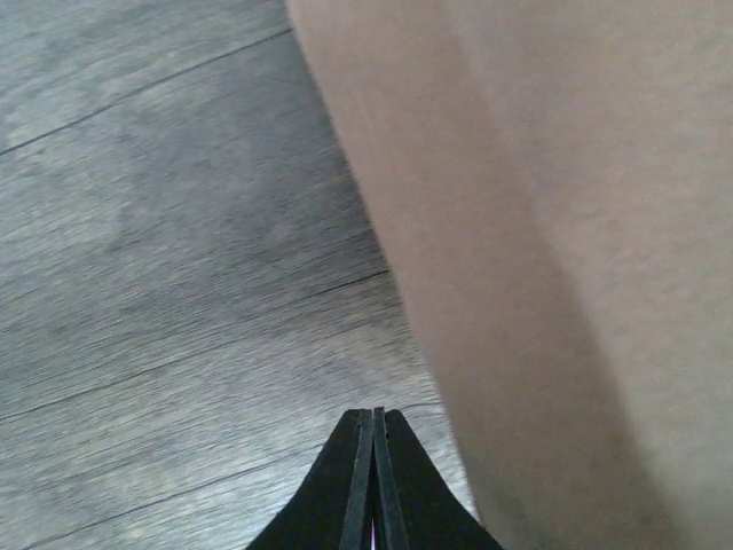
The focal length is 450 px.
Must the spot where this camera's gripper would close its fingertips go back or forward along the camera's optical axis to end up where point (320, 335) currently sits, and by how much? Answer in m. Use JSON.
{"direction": "forward", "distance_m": 0.043}

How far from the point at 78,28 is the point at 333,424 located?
151 millimetres

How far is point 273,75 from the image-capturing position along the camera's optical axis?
14.1cm

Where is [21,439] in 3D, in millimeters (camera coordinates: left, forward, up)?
(108, 139, -52)

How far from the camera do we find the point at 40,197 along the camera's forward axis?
0.14 meters

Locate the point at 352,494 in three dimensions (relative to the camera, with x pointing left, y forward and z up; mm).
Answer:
(2, 63, -31)

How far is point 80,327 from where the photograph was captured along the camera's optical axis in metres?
0.14

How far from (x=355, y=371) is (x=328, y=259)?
3.6cm

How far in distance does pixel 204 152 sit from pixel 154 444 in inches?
3.64

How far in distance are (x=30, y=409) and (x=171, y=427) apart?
4.6 cm

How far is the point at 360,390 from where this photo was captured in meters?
0.14

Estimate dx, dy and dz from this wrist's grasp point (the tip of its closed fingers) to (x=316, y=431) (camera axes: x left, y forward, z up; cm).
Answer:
(1.6, 4.2, -1.4)

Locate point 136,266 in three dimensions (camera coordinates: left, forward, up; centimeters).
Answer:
(7.2, 14.0, 0.3)

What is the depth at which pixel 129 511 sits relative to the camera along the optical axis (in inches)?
5.42

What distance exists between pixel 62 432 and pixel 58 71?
11.5 cm

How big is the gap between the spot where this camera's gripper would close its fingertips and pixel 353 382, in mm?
42

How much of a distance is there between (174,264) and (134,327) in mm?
23

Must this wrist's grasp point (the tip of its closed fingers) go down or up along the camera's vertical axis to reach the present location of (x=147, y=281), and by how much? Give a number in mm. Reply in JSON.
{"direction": "up", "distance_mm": 32}

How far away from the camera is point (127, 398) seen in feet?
0.46

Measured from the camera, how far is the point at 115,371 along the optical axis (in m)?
0.14

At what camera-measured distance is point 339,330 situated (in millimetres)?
138

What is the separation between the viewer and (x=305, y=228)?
0.14m
